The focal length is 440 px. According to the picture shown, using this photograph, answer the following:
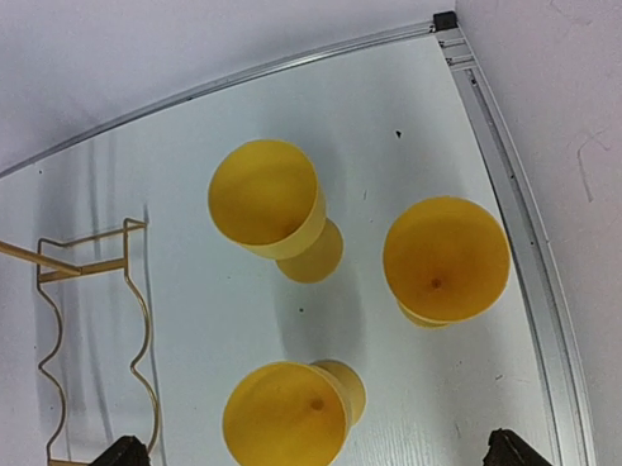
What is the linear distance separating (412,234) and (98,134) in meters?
0.503

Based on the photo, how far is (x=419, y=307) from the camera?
0.909 ft

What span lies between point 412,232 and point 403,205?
0.172m

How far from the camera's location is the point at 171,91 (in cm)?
57.7

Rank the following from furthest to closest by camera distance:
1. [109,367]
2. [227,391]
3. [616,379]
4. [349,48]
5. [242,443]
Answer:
[349,48]
[109,367]
[227,391]
[616,379]
[242,443]

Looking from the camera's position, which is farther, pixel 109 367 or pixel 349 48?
pixel 349 48

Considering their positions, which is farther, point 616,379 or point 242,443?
point 616,379

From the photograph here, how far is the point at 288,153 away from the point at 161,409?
0.328m

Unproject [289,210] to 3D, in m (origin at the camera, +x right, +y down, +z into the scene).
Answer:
(-0.018, -0.018, 0.360)

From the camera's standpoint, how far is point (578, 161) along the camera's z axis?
320 mm

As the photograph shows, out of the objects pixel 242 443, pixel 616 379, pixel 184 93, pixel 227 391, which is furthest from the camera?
pixel 184 93

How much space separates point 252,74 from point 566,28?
394 millimetres

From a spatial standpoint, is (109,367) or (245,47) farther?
(245,47)

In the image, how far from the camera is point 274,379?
0.277 m

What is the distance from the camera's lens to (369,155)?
1.564 feet

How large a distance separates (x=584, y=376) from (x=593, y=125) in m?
0.258

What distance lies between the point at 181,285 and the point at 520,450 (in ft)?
1.476

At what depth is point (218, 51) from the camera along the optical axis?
52.2cm

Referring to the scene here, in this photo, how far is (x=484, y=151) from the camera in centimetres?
46.5

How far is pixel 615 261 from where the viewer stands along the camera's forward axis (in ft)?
0.951

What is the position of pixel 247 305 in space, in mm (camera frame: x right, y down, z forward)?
(-68, 78, 460)

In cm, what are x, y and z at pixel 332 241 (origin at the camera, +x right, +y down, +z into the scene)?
(2.3, 0.9, 45.7)

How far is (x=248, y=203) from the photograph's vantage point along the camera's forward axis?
34.4 cm
